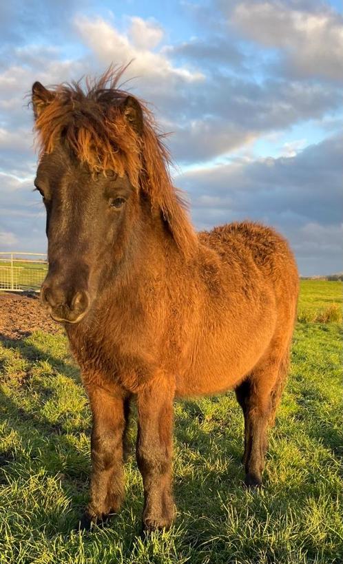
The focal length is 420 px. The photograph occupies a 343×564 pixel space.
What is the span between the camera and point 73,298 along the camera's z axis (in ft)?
7.80

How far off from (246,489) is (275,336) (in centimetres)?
173

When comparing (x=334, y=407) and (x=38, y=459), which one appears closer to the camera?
(x=38, y=459)

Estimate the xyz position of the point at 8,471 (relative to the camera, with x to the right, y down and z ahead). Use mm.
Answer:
(-1555, 1808, 4012)

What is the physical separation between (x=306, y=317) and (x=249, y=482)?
58.0 ft

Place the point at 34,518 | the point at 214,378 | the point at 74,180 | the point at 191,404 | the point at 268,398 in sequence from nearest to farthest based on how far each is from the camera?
the point at 74,180, the point at 34,518, the point at 214,378, the point at 268,398, the point at 191,404

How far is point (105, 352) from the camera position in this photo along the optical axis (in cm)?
304

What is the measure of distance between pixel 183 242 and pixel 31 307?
45.4 feet

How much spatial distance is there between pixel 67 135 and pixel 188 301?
152cm

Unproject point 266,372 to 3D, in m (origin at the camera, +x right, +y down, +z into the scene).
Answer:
(1.10, 1.05, 4.83)

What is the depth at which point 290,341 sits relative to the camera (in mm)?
5410

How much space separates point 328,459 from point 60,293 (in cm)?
402

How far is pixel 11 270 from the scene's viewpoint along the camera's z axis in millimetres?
23641

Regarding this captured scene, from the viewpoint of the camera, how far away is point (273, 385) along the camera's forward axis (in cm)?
498

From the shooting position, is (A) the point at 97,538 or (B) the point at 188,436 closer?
(A) the point at 97,538

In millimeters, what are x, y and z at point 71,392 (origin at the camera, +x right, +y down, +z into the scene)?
(-1512, 1663, 6344)

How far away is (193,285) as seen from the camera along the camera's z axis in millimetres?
3471

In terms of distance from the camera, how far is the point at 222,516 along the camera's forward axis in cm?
337

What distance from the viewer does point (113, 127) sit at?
2717mm

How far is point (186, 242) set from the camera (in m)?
3.37

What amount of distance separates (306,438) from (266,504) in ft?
7.25

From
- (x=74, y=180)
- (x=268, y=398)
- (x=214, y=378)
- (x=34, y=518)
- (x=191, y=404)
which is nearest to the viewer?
(x=74, y=180)
